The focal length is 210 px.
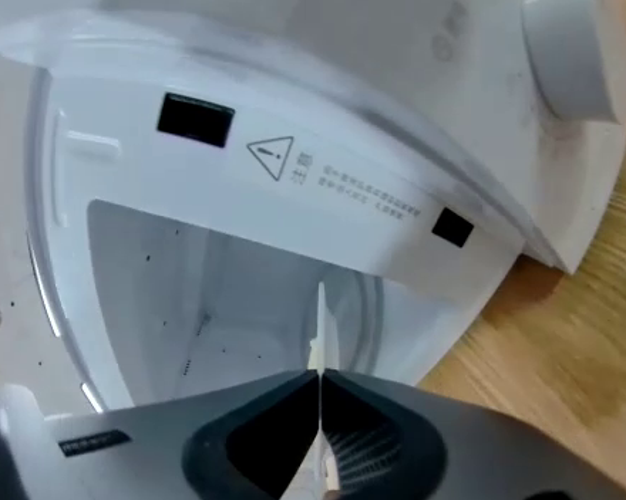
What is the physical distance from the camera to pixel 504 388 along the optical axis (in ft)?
0.30

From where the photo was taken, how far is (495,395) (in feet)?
0.31

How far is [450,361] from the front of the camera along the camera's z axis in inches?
5.40

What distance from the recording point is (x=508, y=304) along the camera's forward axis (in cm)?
11.0

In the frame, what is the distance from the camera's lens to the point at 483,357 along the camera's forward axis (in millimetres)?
114

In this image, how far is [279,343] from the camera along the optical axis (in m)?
0.34

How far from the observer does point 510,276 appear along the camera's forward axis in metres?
0.12

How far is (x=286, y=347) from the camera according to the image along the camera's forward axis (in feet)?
1.11
